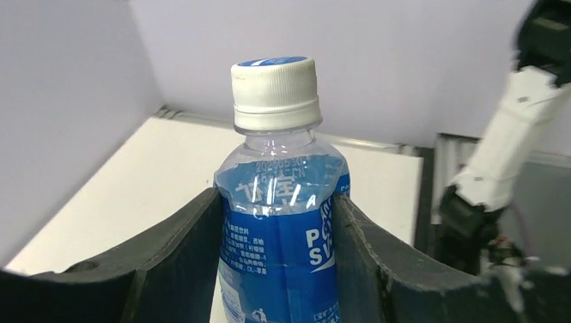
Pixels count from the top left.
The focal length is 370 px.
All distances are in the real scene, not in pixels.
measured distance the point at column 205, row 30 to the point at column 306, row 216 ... 83.2 cm.
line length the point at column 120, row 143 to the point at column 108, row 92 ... 13.2 cm.
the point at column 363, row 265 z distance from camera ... 8.2 cm.
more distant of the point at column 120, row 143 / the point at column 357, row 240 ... The point at column 120, row 143.
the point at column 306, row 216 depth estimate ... 12.2 cm.
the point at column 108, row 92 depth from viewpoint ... 85.9 cm.
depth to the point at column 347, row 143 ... 88.3 cm.
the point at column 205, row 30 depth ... 86.3 cm.
